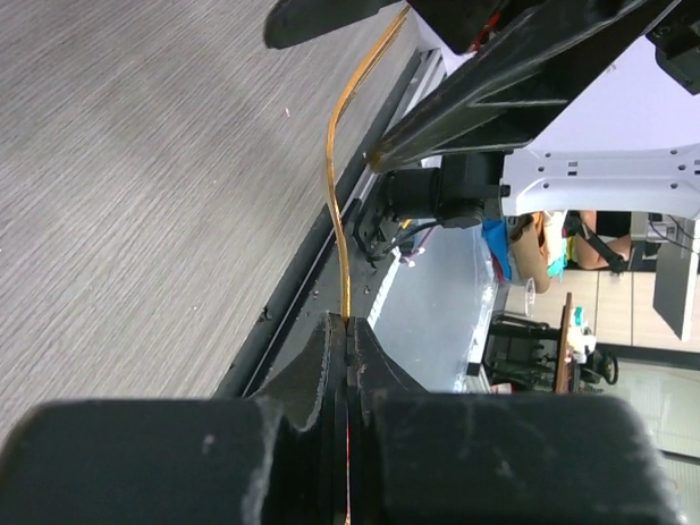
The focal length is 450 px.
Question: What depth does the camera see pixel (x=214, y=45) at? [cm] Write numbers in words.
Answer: thirty-three centimetres

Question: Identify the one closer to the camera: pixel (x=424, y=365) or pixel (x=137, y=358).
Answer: pixel (x=137, y=358)

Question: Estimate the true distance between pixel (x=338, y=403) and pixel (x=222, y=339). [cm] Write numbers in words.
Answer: twenty-eight centimetres

